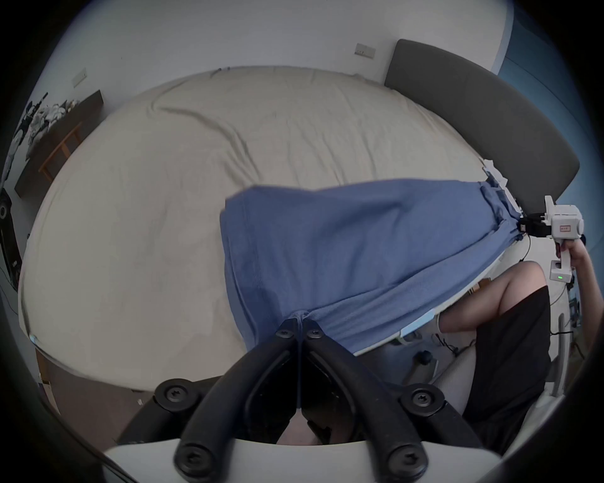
Could you check which is nearer to the camera, the spot at (232, 97) or the spot at (155, 234)?
1. the spot at (232, 97)
2. the spot at (155, 234)
2. the spot at (155, 234)

Quick one: depth of the spot at (393, 323)?
1. 15.0 centimeters
2. 2.0 centimeters
3. 7.6 centimeters
4. 3.9 centimeters
1. 15.0 centimeters

Not the pixel distance, the real one: how far is the spot at (155, 234) from the spot at (393, 323)?
1. 27.2 centimeters
2. 13.5 centimeters
1. 27.2 centimeters

The spot at (422, 126) or the spot at (178, 295): which one is farther away from the camera?
1. the spot at (178, 295)
2. the spot at (422, 126)
2. the spot at (422, 126)

What depth does the camera see the spot at (170, 328) at?
1. 25.7 centimeters
2. 5.6 centimeters
3. 12.0 centimeters
3. 12.0 centimeters

What's the range from the camera to the spot at (160, 189)?
1. 9.1 centimeters
2. 4.4 centimeters
3. 18.9 centimeters
4. 39.3 centimeters
3. 18.9 centimeters

